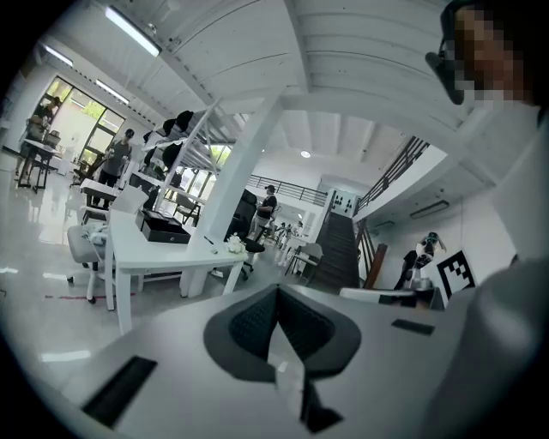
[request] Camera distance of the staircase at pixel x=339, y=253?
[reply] Somewhere near 11.1 ft.
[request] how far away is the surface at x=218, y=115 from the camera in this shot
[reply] It's about 3.3 ft away.
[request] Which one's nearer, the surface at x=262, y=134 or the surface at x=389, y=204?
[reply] The surface at x=262, y=134 sits closer.
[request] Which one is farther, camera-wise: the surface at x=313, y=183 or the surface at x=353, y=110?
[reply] The surface at x=313, y=183, I'd say.
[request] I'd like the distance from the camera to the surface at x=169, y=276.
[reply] The camera is 3.7 ft from the surface at x=169, y=276.
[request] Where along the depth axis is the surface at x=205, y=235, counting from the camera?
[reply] I'd estimate 3.2 ft.
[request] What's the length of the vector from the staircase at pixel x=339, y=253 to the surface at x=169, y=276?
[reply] I get 12.4 ft.
